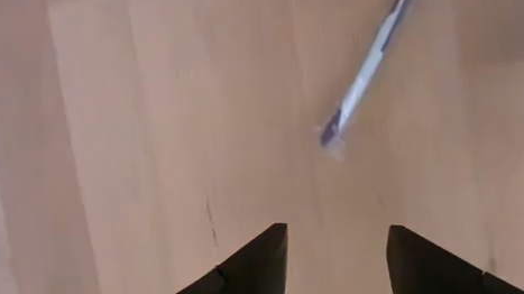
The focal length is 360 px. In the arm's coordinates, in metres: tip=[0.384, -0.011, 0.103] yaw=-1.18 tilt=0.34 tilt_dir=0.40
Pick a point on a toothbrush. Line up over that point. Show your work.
Toothbrush: pixel (336, 128)
Spot straight below the gripper: (320, 205)
Gap right in the image: about 0.010 m
Gap up in the image: about 0.047 m
Image right, in the arm's axes = (cos(yaw), sin(yaw)) = (cos(-1.18), sin(-1.18)) = (0.381, -0.925)
Image up, in the arm's axes = (-sin(yaw), cos(yaw)) = (0.925, 0.381)
Move = gap right * image right + gap up * image up = 0.010 * (0.381, -0.925) + 0.047 * (0.925, 0.381) = (0.047, 0.009) m
Goal = tip + move = (0.384, -0.011) + (0.047, 0.009) = (0.431, -0.002) m
Distance to move = sqrt(0.047^2 + 0.009^2) = 0.048 m
Lined up before moving (within 0.02 m)? 0.048 >= 0.02, so no
